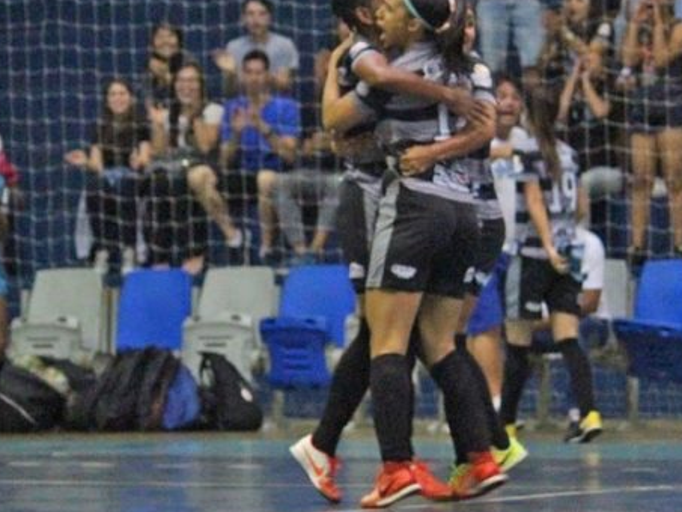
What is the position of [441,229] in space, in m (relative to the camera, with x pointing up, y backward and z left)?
(0.09, -9.70, -0.34)

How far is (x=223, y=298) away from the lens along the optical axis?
18.6 m

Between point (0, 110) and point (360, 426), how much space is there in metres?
5.72

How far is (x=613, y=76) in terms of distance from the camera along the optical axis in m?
18.9

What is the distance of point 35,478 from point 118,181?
777 cm

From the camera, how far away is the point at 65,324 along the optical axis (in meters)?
18.7

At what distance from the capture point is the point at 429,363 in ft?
33.1

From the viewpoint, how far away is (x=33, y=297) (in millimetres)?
19219

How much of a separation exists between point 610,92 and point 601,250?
6.78 feet

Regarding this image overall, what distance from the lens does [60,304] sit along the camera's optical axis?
62.5ft

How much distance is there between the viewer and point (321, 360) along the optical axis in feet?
58.3

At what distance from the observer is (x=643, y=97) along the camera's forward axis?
1867 centimetres

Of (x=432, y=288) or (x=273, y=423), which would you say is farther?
(x=273, y=423)

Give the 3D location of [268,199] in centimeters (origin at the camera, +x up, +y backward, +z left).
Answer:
(38, -1934, 48)

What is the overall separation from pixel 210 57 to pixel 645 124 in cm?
410

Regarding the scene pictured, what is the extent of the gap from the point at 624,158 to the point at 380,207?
29.7 feet

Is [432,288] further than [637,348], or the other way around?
[637,348]

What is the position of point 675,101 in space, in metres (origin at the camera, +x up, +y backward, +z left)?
(1.00, -18.80, -2.17)

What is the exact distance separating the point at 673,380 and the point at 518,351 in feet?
5.69

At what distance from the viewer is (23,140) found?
22.0 meters
